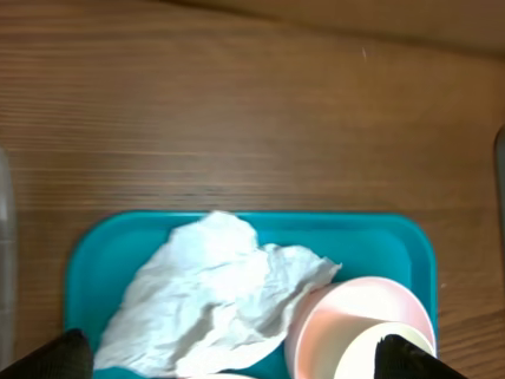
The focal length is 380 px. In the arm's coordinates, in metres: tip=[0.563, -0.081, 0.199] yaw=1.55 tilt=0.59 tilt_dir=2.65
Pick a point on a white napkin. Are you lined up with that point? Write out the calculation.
White napkin: at (217, 289)
Spot straight below the gripper: (159, 275)
Offset right in the picture ≈ 0.040 m
Offset up in the picture ≈ -0.009 m
Picture right, in the arm's axes = (cos(yaw), sin(yaw)) = (cos(1.55), sin(1.55)) = (0.021, 1.000)
Picture up, in the arm's axes = (-sin(yaw), cos(yaw)) = (-1.000, 0.021)
Move = offset right × picture right + offset up × picture up = 0.040 × (0.021, 1.000) + (-0.009) × (-1.000, 0.021) = (0.010, 0.040) m
Target = tip + move = (0.563, -0.081) + (0.010, 0.040) = (0.573, -0.041) m
Distance to move = √(0.010² + 0.040²) = 0.041 m
Lined up (within 0.02 m)? 0.041 ≥ 0.02, so no
